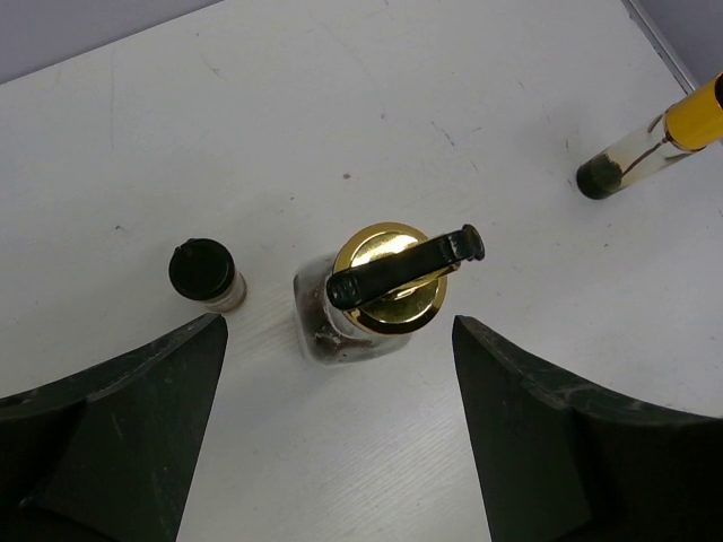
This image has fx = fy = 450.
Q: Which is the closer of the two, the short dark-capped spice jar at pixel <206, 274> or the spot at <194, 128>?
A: the short dark-capped spice jar at pixel <206, 274>
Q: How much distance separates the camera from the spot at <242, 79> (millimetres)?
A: 424 millimetres
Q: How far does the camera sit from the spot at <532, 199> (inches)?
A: 17.3 inches
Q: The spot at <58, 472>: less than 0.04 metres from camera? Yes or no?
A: no
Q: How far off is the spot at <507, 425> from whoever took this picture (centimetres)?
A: 9.6 centimetres
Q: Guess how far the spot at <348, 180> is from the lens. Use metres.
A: 0.419 metres
